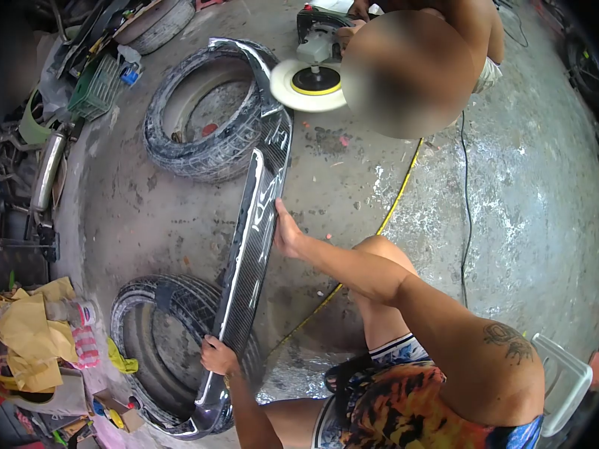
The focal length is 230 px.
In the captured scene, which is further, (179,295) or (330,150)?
(330,150)

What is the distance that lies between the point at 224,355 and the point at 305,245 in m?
0.337

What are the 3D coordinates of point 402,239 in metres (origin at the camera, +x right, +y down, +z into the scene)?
(0.340, 0.047, 0.702)

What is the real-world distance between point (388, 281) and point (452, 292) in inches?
21.02

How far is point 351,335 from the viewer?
2.369 ft

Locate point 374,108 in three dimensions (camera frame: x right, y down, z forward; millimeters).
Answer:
(303, -462, 801)

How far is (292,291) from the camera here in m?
0.776

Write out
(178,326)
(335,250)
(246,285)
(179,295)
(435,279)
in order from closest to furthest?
(335,250) → (246,285) → (179,295) → (435,279) → (178,326)

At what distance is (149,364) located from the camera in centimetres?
84.7

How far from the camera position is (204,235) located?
0.866 meters

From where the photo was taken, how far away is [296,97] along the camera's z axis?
53.2cm

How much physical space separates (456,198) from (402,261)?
0.471m

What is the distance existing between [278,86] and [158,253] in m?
0.880

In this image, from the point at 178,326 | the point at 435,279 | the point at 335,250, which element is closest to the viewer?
the point at 335,250

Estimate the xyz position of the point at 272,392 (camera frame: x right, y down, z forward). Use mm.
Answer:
(-100, 686, 749)

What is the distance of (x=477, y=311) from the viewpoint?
62.0 centimetres

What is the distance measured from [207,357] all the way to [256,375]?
0.851 ft

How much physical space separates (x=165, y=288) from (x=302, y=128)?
74.4cm

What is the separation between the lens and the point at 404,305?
301 millimetres

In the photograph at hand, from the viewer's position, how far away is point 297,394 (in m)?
0.730

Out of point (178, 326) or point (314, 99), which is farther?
point (178, 326)

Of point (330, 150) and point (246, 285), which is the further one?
point (330, 150)

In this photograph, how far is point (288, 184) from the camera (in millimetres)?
815
